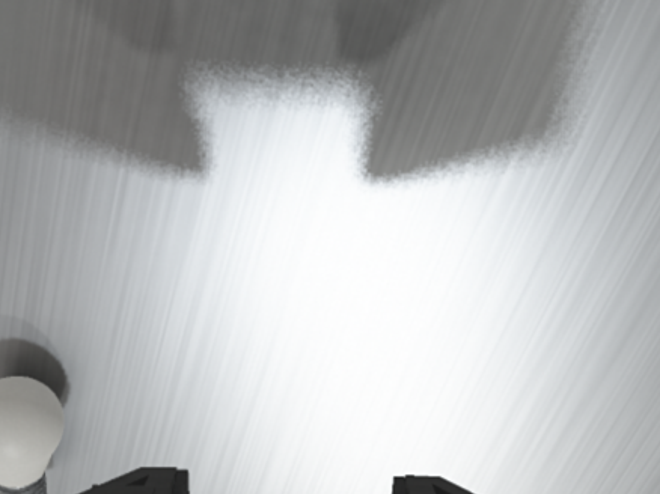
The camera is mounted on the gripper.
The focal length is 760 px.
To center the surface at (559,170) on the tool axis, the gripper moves 5.3 cm to the right and 3.0 cm up.
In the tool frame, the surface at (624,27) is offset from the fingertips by 6.0 cm to the right, 5.8 cm up and 5.9 cm forward.
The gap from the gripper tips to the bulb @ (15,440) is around 7.9 cm.
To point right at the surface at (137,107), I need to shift 3.1 cm to the left and 4.3 cm up.
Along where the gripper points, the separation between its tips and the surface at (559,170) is 6.0 cm.
